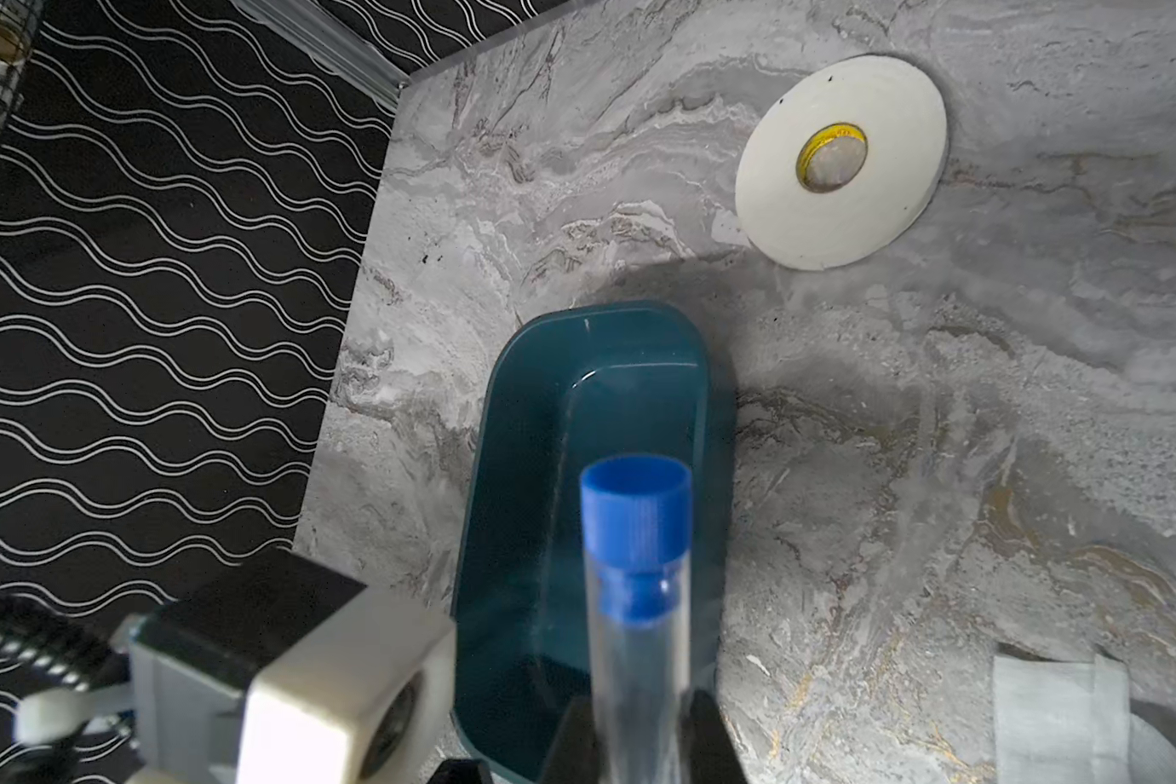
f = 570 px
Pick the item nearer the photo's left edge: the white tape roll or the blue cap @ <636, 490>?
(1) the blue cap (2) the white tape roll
1
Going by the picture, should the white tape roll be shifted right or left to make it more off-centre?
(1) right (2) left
1
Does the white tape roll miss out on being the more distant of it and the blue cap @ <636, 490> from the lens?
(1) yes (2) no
2
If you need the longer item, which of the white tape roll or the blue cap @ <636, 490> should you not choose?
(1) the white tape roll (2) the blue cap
2
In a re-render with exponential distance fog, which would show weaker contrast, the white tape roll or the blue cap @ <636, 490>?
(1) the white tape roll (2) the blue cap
1
